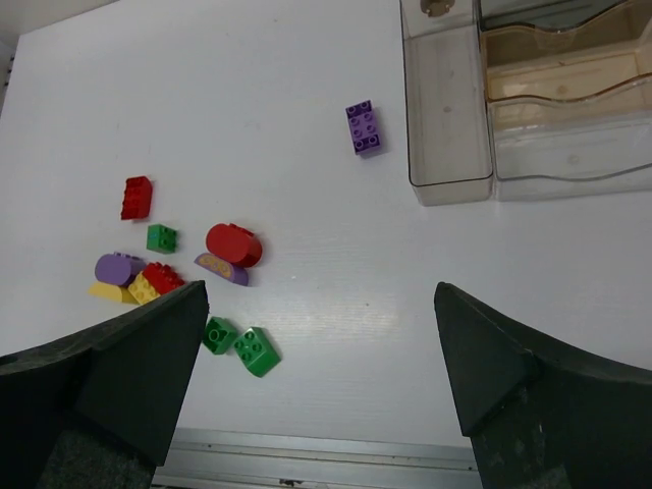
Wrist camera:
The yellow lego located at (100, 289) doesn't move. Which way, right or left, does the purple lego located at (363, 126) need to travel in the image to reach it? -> left
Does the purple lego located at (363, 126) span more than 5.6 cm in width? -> nope
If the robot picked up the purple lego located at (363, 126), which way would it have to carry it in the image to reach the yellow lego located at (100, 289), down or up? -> down
